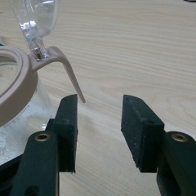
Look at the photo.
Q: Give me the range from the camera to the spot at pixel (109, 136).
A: Somewhere near 18.0 centimetres.
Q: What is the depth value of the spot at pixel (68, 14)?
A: It's roughly 37.9 centimetres from the lens.
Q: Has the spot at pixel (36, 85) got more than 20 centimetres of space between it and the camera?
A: no
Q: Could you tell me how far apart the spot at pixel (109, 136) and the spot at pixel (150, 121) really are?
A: 10.8 centimetres
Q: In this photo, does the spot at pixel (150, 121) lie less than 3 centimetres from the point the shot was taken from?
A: no
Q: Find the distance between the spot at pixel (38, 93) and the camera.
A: It's roughly 13.4 centimetres from the lens.
